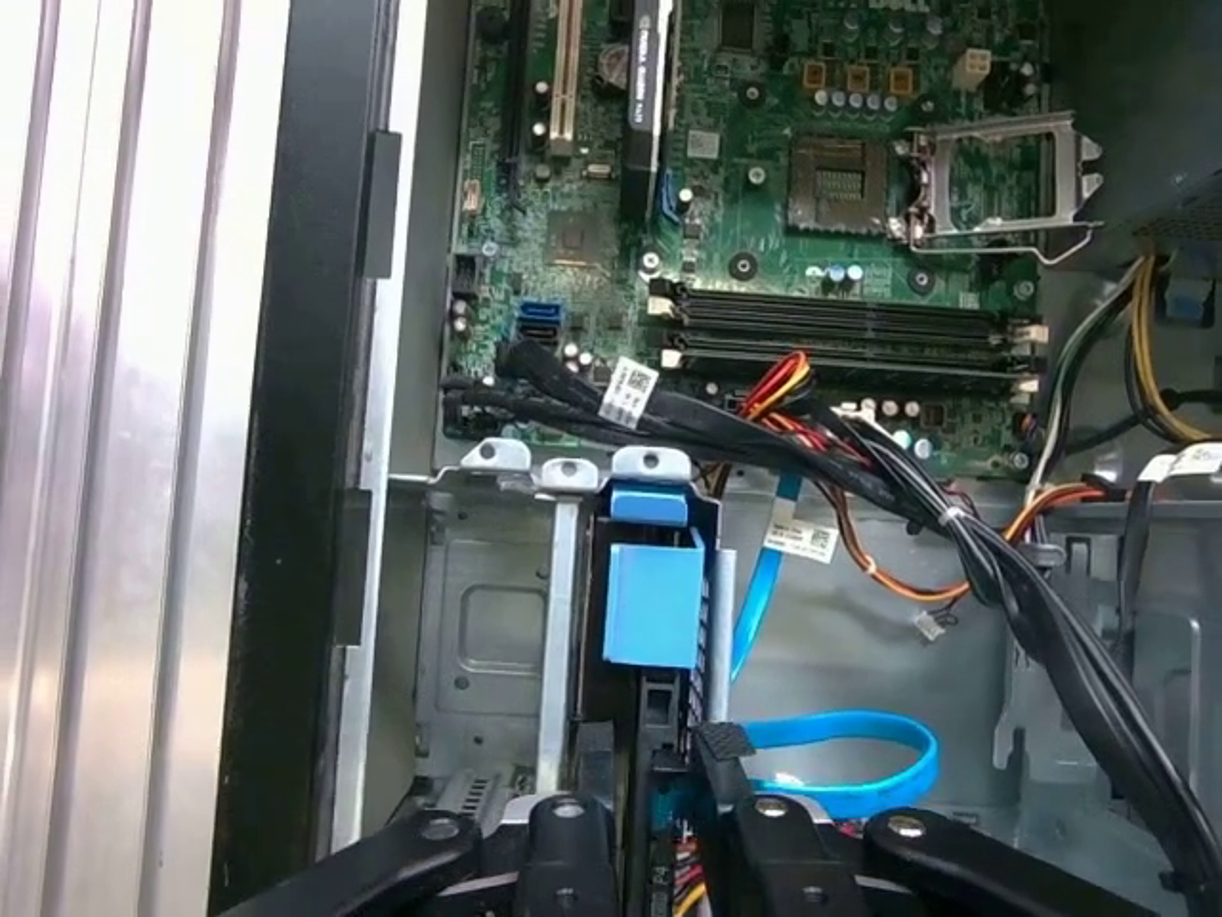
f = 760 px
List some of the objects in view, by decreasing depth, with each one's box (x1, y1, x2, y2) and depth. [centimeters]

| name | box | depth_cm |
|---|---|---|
| green motherboard | [447, 0, 1046, 478] | 31.7 |
| metal CPU socket bracket | [888, 113, 1104, 266] | 31.3 |
| black cable bundle | [445, 340, 1222, 917] | 20.6 |
| blue plastic drive caddy | [603, 483, 706, 671] | 16.7 |

